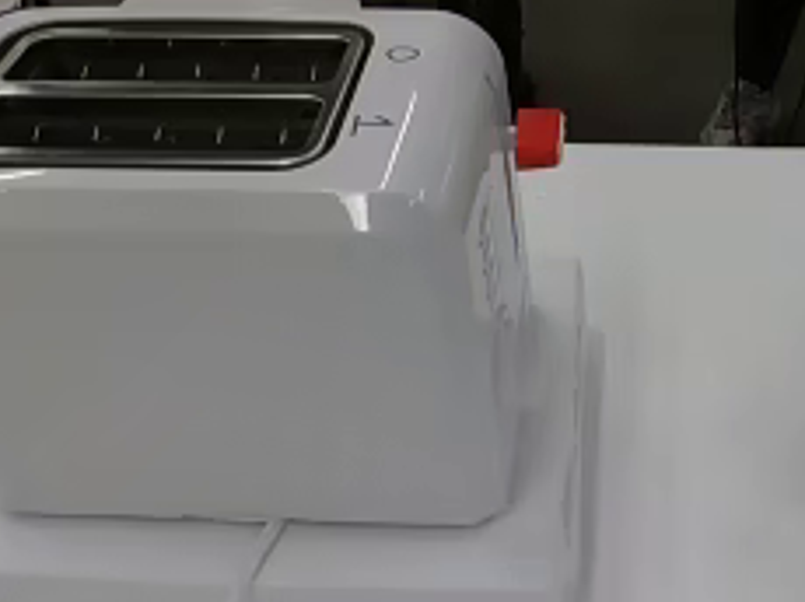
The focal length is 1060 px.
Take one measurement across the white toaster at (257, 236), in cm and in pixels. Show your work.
True span ≈ 21.5 cm
Edges: (257, 22), (257, 516)
Span in the image = 516 - 22 = 494 px
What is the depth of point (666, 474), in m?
0.560
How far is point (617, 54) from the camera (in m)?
2.408
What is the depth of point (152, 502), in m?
0.472
